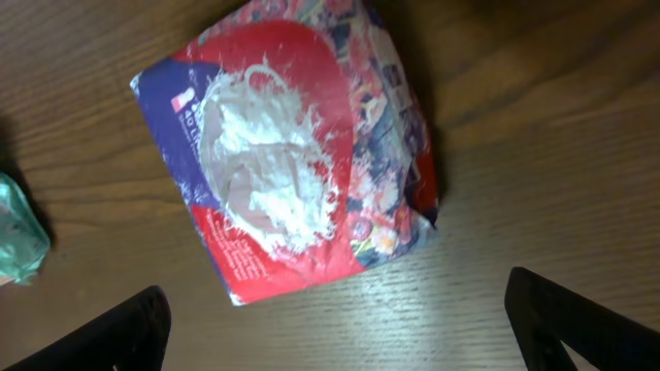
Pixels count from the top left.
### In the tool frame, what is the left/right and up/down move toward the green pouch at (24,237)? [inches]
9.7 inches to the left / 3.2 inches down

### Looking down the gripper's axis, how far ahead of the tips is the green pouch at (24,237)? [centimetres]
15.3 centimetres

